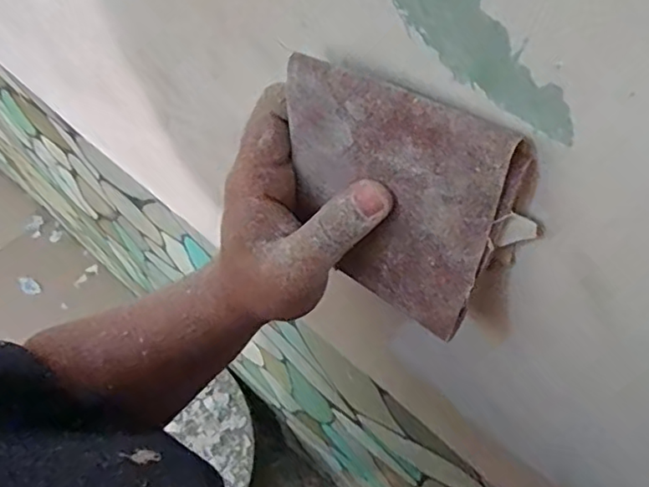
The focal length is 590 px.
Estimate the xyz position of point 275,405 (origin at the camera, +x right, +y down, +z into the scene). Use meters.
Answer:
(-0.100, 0.329, 1.202)

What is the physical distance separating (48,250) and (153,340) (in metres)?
1.652

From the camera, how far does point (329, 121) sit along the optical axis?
25.0cm

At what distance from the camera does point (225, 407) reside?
3.962 feet

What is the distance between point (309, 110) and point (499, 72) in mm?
86

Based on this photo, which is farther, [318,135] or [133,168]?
[133,168]

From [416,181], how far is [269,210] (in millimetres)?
72

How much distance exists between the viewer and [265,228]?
0.282 metres

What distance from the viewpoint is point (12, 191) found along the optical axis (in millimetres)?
1869

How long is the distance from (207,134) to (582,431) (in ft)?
1.032

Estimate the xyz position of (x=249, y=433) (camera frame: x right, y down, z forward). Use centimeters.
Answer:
(-15.1, 38.3, 119.3)

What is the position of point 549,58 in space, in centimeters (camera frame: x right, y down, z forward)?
(6.8, -5.6, 17.9)

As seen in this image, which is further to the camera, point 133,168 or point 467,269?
point 133,168

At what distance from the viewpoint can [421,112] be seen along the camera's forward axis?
0.719 feet

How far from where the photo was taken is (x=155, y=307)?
1.213 ft

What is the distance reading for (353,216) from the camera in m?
0.263

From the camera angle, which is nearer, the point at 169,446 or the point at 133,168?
the point at 169,446

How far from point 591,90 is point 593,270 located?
0.291 ft

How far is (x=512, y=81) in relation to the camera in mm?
194

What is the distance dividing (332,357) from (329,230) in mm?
384

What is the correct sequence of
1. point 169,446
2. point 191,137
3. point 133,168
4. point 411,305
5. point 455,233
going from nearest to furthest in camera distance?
point 455,233 → point 411,305 → point 169,446 → point 191,137 → point 133,168

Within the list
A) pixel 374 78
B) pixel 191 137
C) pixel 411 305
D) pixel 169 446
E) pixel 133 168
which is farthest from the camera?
pixel 133 168

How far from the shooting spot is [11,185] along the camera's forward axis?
1.871 m
